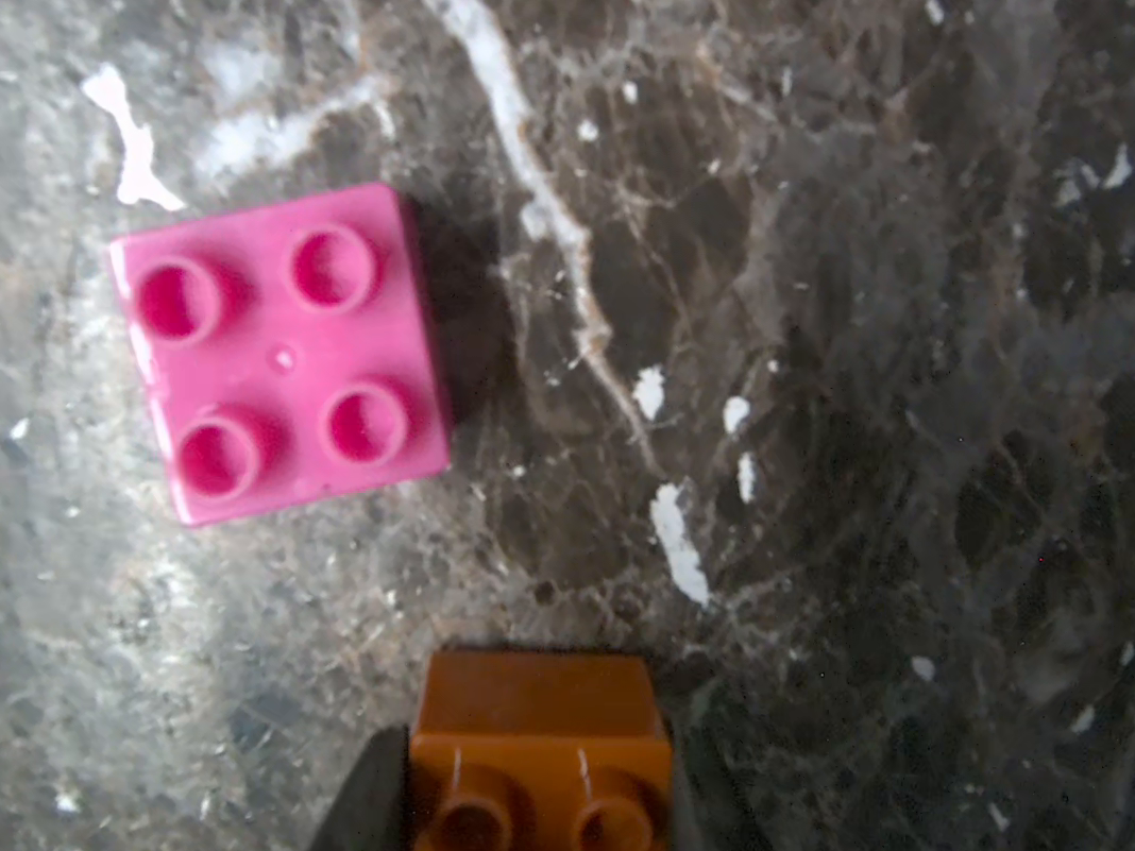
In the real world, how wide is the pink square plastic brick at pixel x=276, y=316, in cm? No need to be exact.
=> 3 cm
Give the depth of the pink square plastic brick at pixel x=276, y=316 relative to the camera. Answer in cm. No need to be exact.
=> 8 cm
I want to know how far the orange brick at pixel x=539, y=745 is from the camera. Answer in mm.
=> 85 mm
